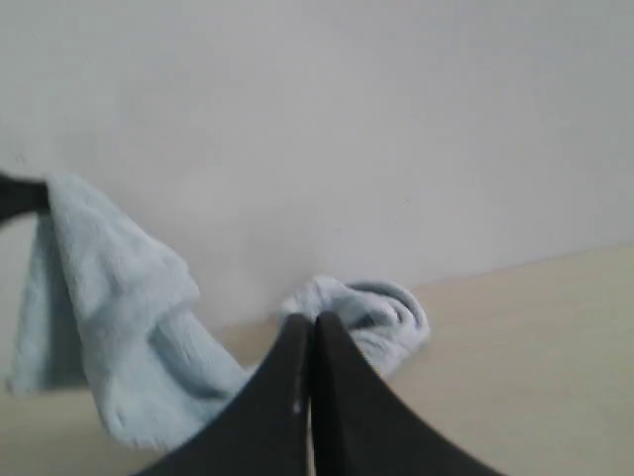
What's the range from the camera to point (459, 418) (centimetres)?
44.2 centimetres.
how far away is point (361, 192) from the camera in this shot
Answer in centimetres.
65.2 centimetres.
Estimate how far from the lens point (392, 47) is. Answer in centimetres.
58.4 centimetres.
Depth estimate for point (439, 93), please. Answer in centimetres.
59.9 centimetres.
From where this photo was taken, how far away is point (485, 41) (centimetres)?
57.4 centimetres.
Quick one: depth of point (448, 280) (centimetres)?
68.5 centimetres.
does the camera sit more than 34 centimetres from point (581, 386)
Yes.
